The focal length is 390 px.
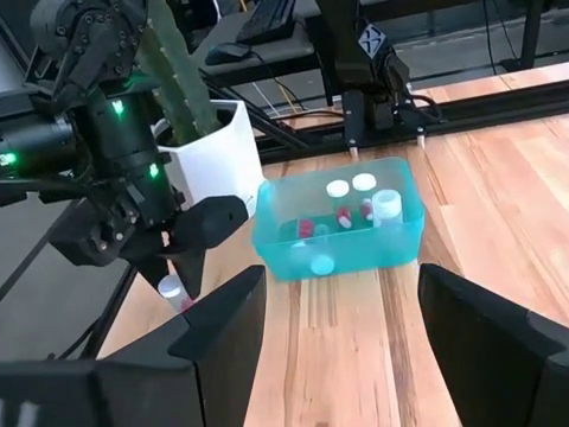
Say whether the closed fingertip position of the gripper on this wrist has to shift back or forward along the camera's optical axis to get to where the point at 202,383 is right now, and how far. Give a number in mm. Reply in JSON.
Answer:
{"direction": "back", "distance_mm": 47}

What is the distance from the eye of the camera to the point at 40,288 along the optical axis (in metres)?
1.966

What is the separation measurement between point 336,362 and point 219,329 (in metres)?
0.308

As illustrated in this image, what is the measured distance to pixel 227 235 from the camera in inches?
12.73

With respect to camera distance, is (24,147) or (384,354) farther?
(384,354)

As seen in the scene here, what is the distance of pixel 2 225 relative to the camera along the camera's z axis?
2.579 meters

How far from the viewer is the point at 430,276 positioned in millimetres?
94

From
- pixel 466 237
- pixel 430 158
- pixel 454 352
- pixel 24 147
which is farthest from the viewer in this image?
pixel 430 158

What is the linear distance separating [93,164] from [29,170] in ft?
0.135

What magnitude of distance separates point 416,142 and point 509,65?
245.3 cm

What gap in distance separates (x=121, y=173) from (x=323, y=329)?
0.232 metres

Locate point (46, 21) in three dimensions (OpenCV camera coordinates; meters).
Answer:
(-0.161, -0.130, 0.269)

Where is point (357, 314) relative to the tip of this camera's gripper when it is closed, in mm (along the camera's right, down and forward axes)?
(56, 83, 274)

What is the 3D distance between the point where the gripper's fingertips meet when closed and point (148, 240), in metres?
0.244

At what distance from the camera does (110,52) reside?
10.65 inches

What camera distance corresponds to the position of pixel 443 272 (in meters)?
0.095

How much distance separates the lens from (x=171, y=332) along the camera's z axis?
0.068 m

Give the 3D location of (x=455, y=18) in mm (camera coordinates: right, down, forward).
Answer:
(1405, -1598, 3031)

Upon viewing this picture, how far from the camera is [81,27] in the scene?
260 mm

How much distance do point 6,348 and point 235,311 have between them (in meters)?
2.084

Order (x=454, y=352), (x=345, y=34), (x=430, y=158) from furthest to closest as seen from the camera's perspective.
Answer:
(x=430, y=158), (x=345, y=34), (x=454, y=352)

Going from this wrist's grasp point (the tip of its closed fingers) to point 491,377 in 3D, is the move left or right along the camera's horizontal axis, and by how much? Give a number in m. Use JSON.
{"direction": "right", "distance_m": 0.020}

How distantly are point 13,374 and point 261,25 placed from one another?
3.757 feet

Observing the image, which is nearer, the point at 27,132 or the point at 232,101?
the point at 27,132

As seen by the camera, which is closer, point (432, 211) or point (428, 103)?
point (432, 211)

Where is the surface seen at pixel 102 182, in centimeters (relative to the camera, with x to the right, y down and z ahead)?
(-13.6, -2.4, 29.8)

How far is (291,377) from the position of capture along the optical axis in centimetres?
34.9
